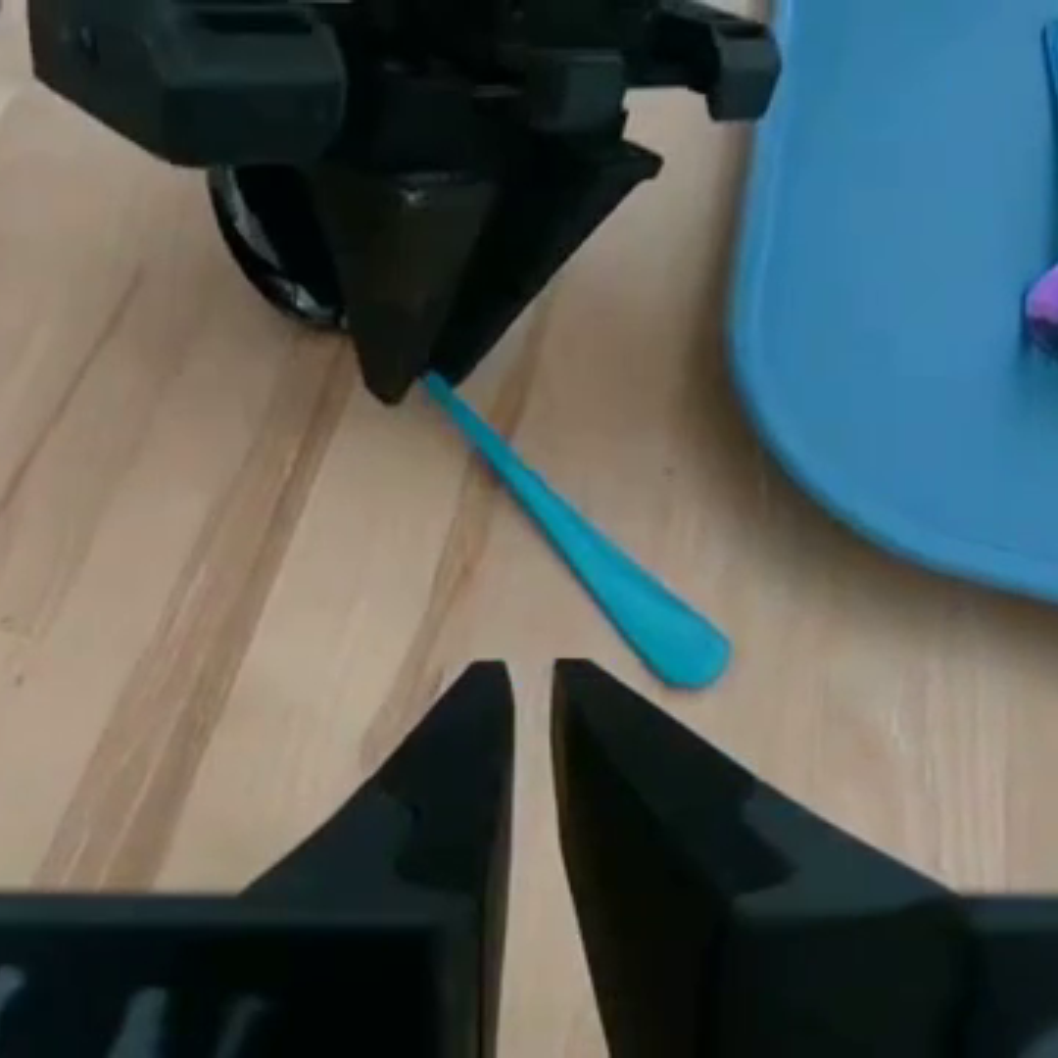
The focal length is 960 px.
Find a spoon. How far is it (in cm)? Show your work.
Pixel: (680, 645)
Edge pixels: (429, 393), (715, 680)
Span in pixels = sqrt((715 - 429)^2 + (680 - 393)^2) = 405 px
Physical span: about 10.4 cm
Distance from the camera = focal length * physical span / span in pixels = 960 * 10.4 / 405 = 24.7 cm
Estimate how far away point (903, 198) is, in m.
0.31
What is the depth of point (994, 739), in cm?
22.7
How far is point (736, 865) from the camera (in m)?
0.06
